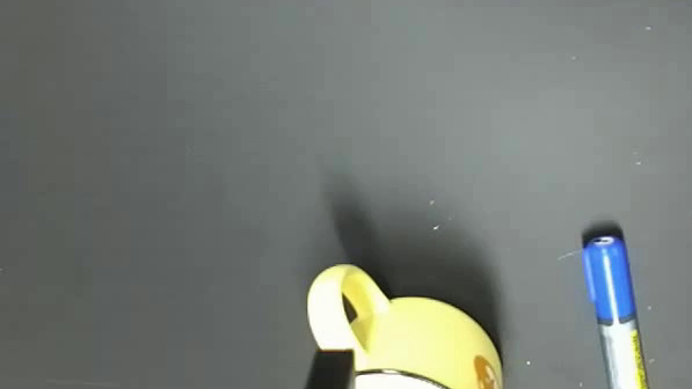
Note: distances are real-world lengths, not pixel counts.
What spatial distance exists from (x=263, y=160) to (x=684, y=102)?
0.640 ft

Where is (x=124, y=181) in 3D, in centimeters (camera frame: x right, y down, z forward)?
(-10.9, -0.6, 43.8)

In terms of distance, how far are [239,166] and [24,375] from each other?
0.191 metres

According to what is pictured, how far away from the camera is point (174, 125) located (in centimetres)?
42.2

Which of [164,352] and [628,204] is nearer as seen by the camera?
[628,204]

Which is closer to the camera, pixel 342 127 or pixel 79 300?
pixel 342 127

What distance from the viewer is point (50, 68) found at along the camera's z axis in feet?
1.402

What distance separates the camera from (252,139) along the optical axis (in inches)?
16.34

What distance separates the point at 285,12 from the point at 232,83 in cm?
4.3

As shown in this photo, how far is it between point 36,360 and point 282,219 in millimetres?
176

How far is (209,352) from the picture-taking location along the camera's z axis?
1.516 feet

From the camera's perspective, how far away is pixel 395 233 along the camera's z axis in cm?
41.3

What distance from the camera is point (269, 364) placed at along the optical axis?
0.456 metres

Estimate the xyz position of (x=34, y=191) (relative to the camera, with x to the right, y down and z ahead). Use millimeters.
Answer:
(-157, 0, 453)

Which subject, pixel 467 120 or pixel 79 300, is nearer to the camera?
pixel 467 120

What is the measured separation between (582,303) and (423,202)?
9.2 cm

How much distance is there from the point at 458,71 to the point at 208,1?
0.381 feet

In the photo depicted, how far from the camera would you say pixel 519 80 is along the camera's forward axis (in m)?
0.375

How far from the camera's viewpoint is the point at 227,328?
1.490 feet

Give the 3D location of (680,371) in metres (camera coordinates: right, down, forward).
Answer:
(0.166, 0.087, 0.402)

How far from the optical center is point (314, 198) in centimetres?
41.7
